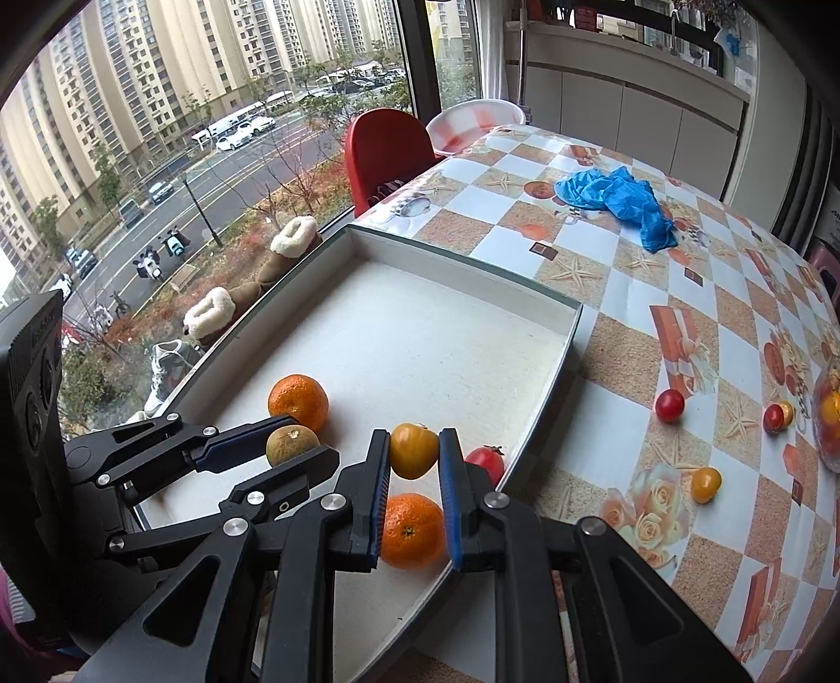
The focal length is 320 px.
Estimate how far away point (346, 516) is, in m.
0.077
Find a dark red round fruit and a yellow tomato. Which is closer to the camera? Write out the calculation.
Dark red round fruit: at (669, 406), depth ≈ 15.9 cm
Yellow tomato: at (415, 446), depth ≈ 11.2 cm
Compare the depths: 11.2 < 15.9
Closer to the camera: yellow tomato
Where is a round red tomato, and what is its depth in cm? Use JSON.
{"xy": [488, 456], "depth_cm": 15.8}
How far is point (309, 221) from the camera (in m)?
0.853
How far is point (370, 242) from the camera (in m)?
0.277
